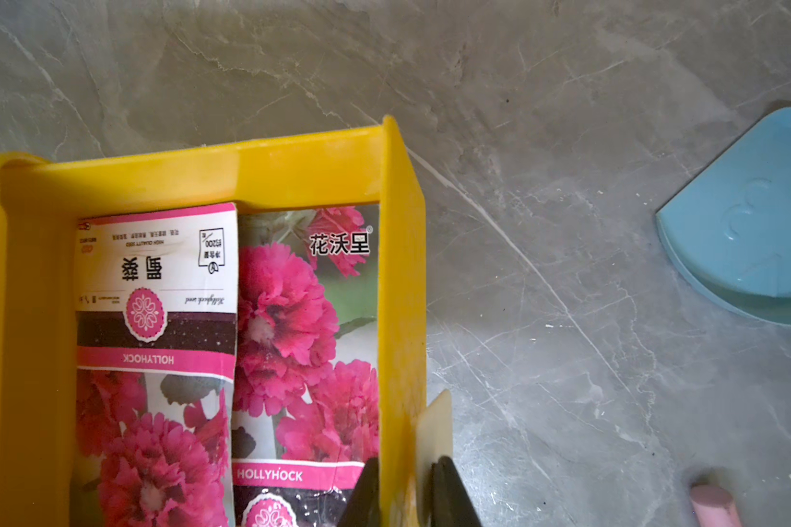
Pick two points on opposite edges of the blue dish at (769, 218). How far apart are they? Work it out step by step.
True span ≈ 14.2 cm
Edge pixels: (754, 125), (754, 317)
Span in the image = 317 - 125 = 192 px
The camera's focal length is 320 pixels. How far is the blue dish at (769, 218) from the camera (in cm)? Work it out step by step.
Distance = focal length * true span / span in the image = 320 * 14.2 / 192 = 23.7 cm
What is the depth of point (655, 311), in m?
0.27
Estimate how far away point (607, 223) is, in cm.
27.4
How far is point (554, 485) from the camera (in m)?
0.28
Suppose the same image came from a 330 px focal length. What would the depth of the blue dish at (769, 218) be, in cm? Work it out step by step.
Distance = focal length * true span / span in the image = 330 * 14.2 / 192 = 24.4 cm
